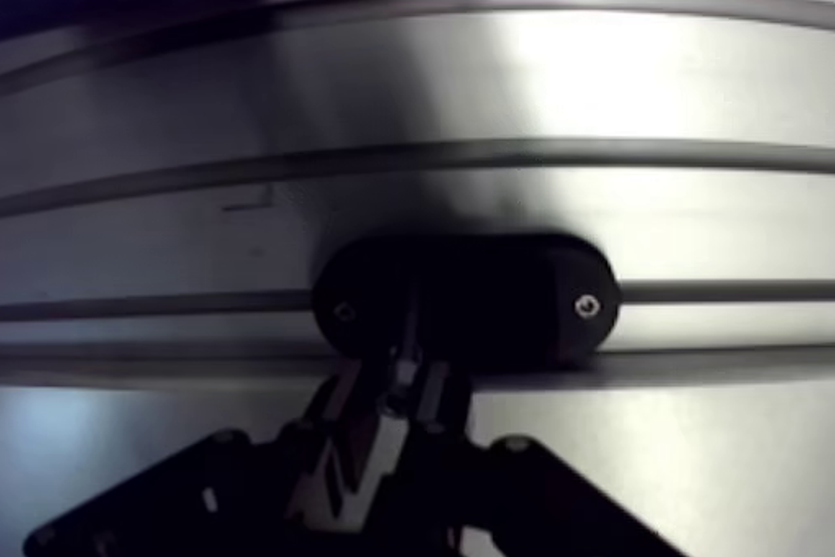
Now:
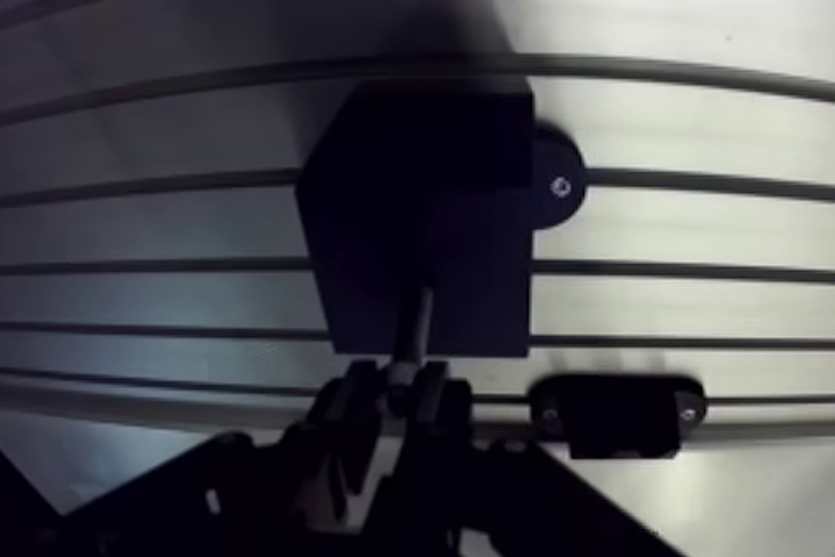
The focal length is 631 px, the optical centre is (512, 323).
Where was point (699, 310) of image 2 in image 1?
[559, 75]
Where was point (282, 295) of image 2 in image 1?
[7, 136]
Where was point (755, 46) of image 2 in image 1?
out of view
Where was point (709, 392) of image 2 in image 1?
[622, 270]
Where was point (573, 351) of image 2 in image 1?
[366, 184]
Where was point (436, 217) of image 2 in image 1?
out of view
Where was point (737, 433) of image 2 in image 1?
[691, 363]
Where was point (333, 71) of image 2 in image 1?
out of view
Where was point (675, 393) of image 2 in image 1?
[551, 257]
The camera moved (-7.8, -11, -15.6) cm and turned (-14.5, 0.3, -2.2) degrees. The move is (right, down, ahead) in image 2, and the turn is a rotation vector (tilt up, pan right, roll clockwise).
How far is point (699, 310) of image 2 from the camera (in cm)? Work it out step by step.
Same point in image 1: (559, 75)
Lens distortion: too large to triangulate
Depth ≈ 30.9 cm
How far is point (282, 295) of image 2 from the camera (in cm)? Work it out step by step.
Same point in image 1: (7, 136)
Lens distortion: too large to triangulate
Depth ≈ 30.9 cm
